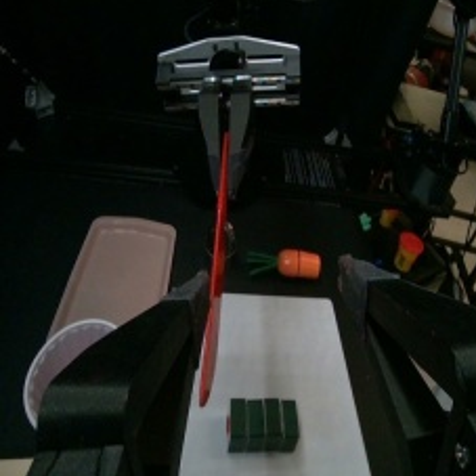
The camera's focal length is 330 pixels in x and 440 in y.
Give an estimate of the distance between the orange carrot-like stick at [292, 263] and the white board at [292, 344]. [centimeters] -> Measured point to point, the orange carrot-like stick at [292, 263] and the white board at [292, 344] are 10.7 cm apart.
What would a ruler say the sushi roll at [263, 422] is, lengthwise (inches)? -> The real-world length of the sushi roll at [263, 422] comes to approximately 3.3 in.
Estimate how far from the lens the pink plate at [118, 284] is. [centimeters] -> Seen from the camera, the pink plate at [118, 284] lies at a depth of 50.9 cm.
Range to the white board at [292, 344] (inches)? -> The range from the camera to the white board at [292, 344] is 20.3 in.
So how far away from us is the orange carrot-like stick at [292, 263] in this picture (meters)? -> The camera sees the orange carrot-like stick at [292, 263] at a depth of 0.570 m.
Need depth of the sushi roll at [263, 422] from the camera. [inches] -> Seen from the camera, the sushi roll at [263, 422] lies at a depth of 15.7 in.
